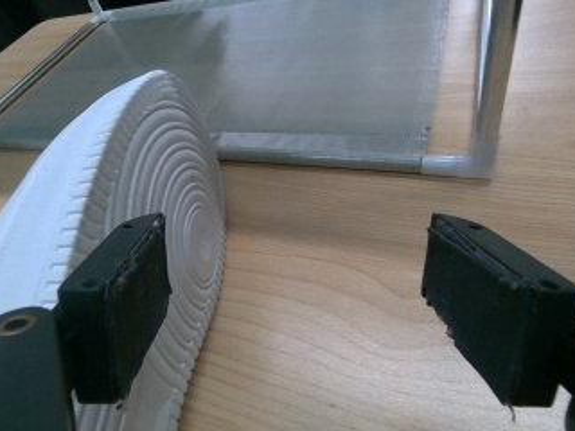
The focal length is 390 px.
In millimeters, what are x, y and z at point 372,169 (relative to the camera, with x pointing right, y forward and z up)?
(50, 236, 27)

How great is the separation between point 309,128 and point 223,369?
0.548ft

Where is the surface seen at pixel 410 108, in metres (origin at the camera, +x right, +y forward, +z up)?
(0.080, 0.262, 0.070)

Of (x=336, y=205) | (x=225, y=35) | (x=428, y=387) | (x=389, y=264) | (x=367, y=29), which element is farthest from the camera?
(x=225, y=35)

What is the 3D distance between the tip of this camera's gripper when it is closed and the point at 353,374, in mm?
86

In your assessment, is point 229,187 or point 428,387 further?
point 229,187

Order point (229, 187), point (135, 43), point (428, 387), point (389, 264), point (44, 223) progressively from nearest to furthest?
point (44, 223)
point (428, 387)
point (389, 264)
point (229, 187)
point (135, 43)

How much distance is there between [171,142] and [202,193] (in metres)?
0.033

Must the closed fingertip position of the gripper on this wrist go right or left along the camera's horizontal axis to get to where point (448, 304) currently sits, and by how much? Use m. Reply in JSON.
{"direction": "right", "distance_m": 0.034}

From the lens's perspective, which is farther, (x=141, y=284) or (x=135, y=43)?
(x=135, y=43)

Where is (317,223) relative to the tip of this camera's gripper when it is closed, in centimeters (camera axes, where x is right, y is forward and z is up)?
(1.5, 10.9, 0.2)

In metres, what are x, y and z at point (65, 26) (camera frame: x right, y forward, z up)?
(-0.323, 0.544, 0.277)

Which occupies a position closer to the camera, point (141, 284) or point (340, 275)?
point (141, 284)

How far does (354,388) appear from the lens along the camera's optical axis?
164 millimetres

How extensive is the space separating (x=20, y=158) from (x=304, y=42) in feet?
0.915

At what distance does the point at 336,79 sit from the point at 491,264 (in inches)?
9.96

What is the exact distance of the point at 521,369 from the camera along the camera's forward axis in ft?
0.224

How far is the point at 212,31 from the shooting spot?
0.407 m

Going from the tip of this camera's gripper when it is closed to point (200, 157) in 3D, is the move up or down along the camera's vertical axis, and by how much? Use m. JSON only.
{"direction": "up", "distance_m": 0.037}

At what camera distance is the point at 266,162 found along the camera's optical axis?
262mm

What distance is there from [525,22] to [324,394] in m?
0.300

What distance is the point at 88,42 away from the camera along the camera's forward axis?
0.478 meters

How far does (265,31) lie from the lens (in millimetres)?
379

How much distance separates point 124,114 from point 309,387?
5.25 inches

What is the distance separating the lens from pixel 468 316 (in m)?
0.082

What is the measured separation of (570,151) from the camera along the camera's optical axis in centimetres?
21.6

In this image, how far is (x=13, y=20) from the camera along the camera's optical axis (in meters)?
1.203
